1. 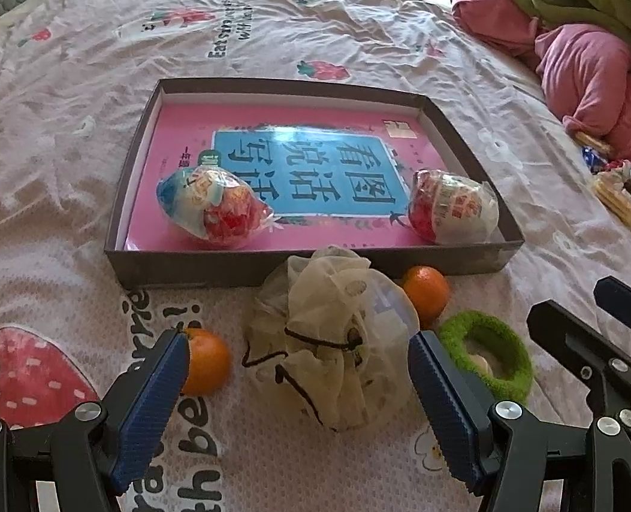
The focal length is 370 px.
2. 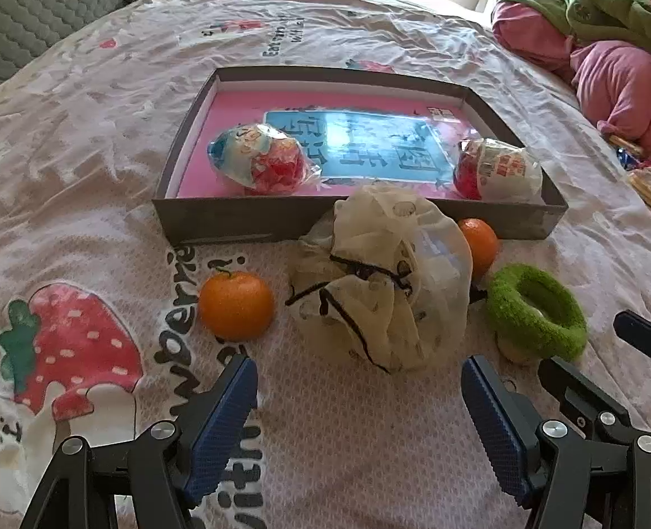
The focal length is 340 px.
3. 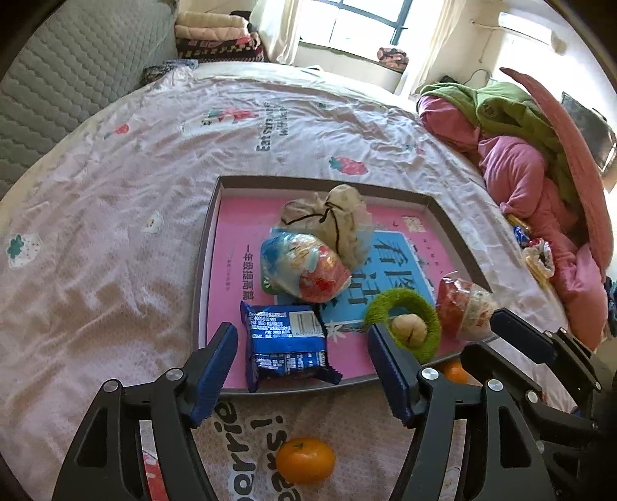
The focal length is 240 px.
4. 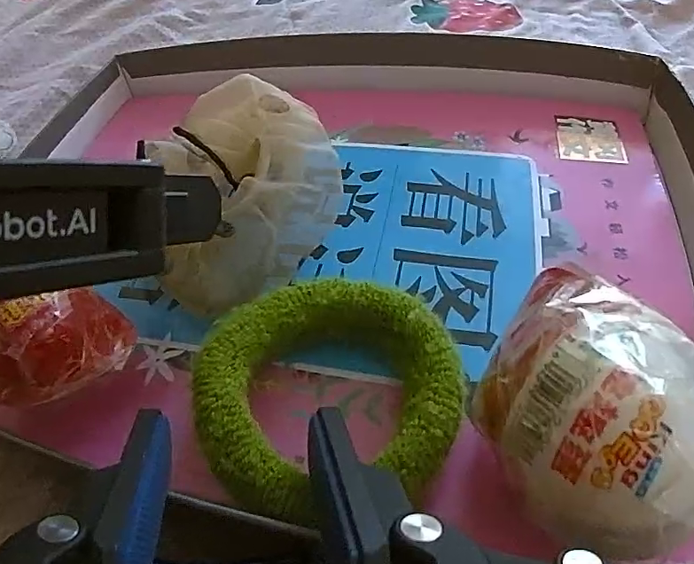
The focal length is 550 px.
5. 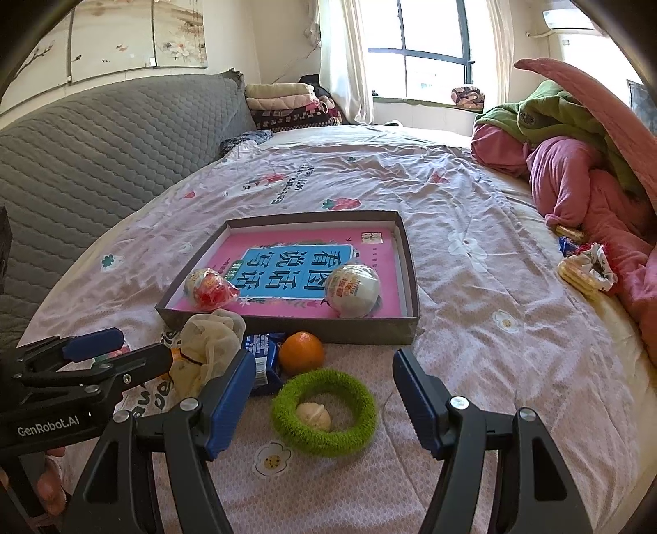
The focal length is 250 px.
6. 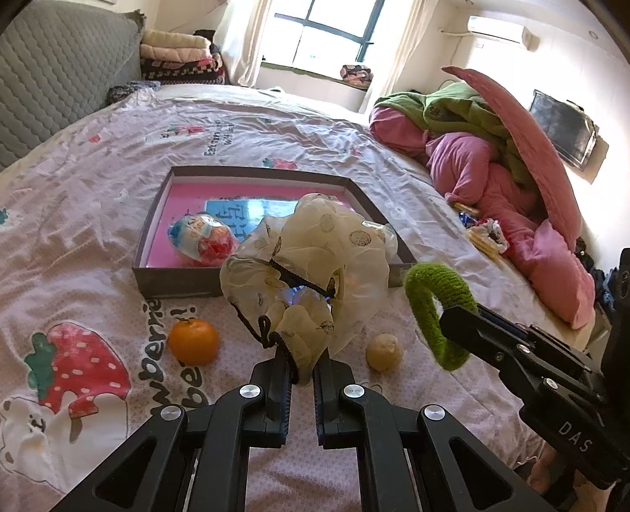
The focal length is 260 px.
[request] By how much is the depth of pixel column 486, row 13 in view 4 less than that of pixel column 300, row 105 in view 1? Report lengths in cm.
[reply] 5.1
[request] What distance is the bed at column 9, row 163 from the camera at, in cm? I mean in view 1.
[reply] 24.2
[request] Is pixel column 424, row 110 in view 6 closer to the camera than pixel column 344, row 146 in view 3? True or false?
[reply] false
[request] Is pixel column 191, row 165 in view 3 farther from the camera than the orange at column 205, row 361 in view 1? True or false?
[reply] true
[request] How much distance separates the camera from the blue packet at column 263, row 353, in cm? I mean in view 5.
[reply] 21.2
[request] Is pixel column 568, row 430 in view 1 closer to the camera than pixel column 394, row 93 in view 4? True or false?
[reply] true
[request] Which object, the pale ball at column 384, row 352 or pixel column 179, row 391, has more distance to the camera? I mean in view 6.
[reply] pale ball at column 384, row 352
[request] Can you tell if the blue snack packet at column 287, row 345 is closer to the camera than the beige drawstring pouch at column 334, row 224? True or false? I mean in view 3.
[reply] true
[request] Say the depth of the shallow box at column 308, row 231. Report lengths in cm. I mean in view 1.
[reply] 26.8
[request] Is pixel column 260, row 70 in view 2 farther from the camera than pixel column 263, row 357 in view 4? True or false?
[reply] true
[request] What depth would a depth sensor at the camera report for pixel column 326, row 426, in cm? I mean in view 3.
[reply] 14.5
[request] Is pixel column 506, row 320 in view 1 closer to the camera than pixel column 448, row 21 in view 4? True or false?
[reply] true
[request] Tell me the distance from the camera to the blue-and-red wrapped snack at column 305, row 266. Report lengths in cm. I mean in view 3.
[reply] 17.3
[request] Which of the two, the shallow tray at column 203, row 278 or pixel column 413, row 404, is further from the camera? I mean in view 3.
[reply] shallow tray at column 203, row 278
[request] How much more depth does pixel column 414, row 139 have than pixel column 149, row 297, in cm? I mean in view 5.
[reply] 70.2
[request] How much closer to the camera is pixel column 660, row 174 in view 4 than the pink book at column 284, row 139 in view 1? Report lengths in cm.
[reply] 12.7
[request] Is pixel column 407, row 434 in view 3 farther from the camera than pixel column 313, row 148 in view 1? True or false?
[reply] false
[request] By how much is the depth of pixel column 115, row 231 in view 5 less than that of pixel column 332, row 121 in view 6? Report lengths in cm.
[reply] 35.7
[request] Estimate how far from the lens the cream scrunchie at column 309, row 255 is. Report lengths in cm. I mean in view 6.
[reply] 10.3
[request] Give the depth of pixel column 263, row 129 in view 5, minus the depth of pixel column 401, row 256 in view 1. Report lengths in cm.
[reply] 139.8
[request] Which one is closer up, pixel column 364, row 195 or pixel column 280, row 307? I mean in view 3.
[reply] pixel column 280, row 307
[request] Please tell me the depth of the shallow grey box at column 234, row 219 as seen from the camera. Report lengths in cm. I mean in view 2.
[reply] 20.2
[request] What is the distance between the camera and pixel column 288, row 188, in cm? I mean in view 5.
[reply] 57.0
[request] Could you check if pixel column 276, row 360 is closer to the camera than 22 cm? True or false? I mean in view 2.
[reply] true
